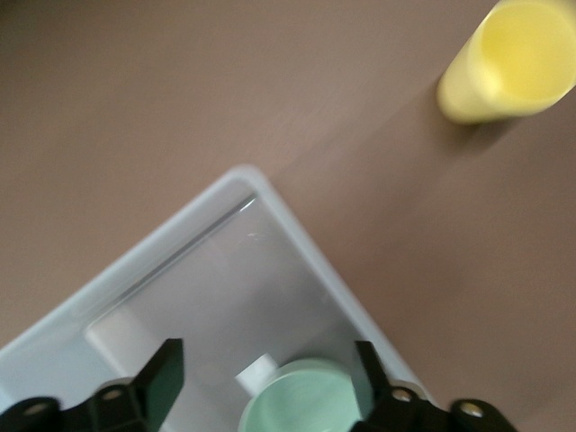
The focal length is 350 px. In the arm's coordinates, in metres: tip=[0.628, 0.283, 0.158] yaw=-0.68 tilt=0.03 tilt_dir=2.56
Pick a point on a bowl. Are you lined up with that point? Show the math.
Bowl: pixel (301, 400)
Spot straight below the gripper: (285, 271)
Error right in the picture ≈ 0.013 m
Error up in the picture ≈ -0.126 m
Picture right, in the arm's axes = (cos(yaw), sin(yaw)) = (cos(-0.68), sin(-0.68)) = (0.778, -0.629)
Picture up, in the arm's axes = (-sin(yaw), cos(yaw)) = (0.629, 0.778)
Move = error right * picture right + error up * picture up = 0.013 * (0.778, -0.629) + (-0.126) * (0.629, 0.778) = (-0.069, -0.106) m
Goal = tip + move = (0.628, 0.283) + (-0.069, -0.106) = (0.559, 0.177) m
Length of the move = sqrt((-0.069)^2 + (-0.106)^2) = 0.126 m
Lined up (within 0.02 m)? 0.126 >= 0.02, so no
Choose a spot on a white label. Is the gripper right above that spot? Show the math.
White label: pixel (256, 372)
Spot straight below the gripper: (285, 271)
Error right in the picture ≈ -0.029 m
Error up in the picture ≈ -0.099 m
Picture right, in the arm's axes = (cos(yaw), sin(yaw)) = (cos(-0.68), sin(-0.68)) = (0.778, -0.629)
Picture up, in the arm's axes = (-sin(yaw), cos(yaw)) = (0.629, 0.778)
Move = error right * picture right + error up * picture up = -0.029 * (0.778, -0.629) + (-0.099) * (0.629, 0.778) = (-0.085, -0.059) m
Goal = tip + move = (0.628, 0.283) + (-0.085, -0.059) = (0.543, 0.224) m
Length of the move = sqrt((-0.085)^2 + (-0.059)^2) = 0.103 m
Lined up (within 0.02 m)? 0.103 >= 0.02, so no
